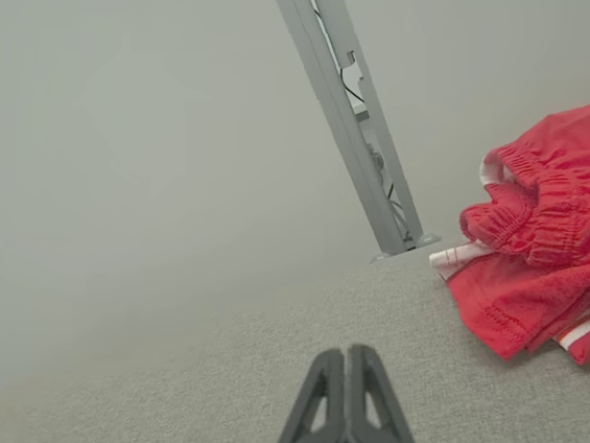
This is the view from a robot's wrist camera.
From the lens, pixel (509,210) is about 258 millimetres away.
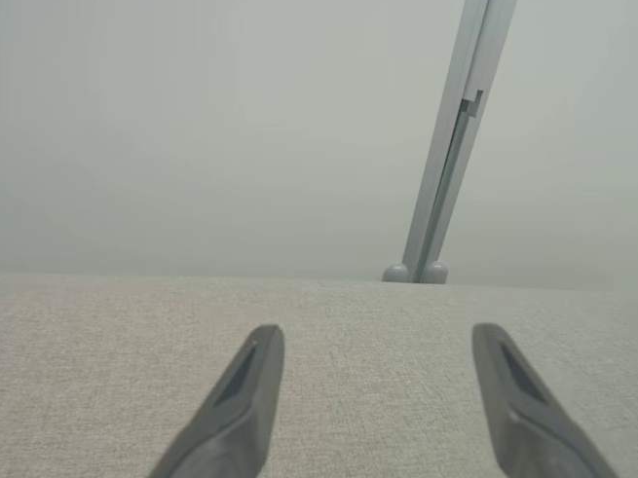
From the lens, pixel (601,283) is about 823 millimetres away.
